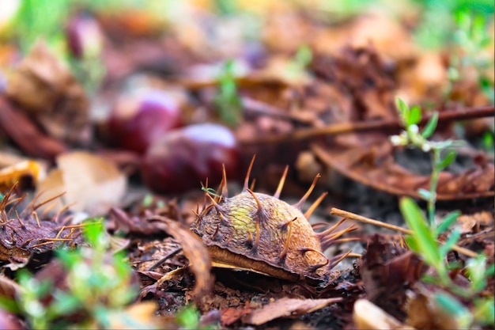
lens-to-spiky husk at (262, 237) distance (inches): 9
distance camera to the small green sprout at (425, 146) (inches): 9
range to the twig at (375, 124) (inches): 14
Euclidean the twig at (375, 124)–the spiky husk at (262, 237) (inches): 5
the curled dry leaf at (51, 94) or the spot at (457, 192) farther away: curled dry leaf at (51, 94)
viewer distance to the spot at (69, 168) (inches): 14
3D dist the curled dry leaf at (51, 94) to the small green sprout at (425, 146) (inches): 9
sensor-to-spot at (330, 100) distance (inches): 16
